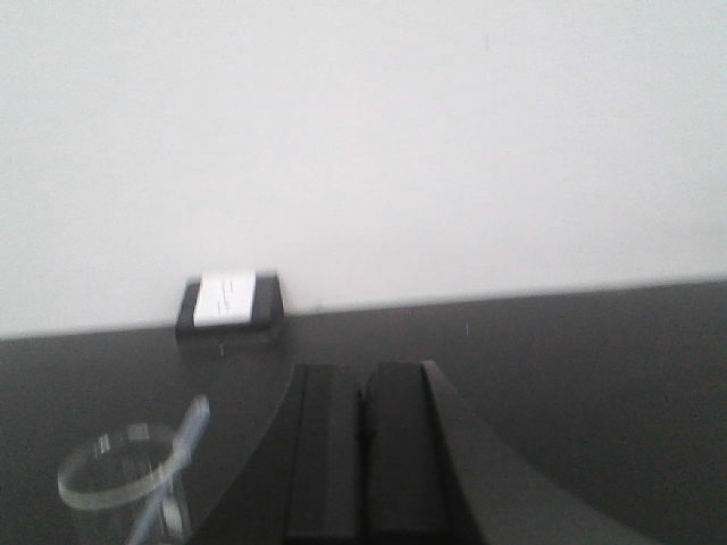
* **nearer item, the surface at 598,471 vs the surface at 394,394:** The surface at 394,394
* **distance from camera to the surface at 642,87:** 80.4 cm
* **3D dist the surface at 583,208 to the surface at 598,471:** 47.9 cm
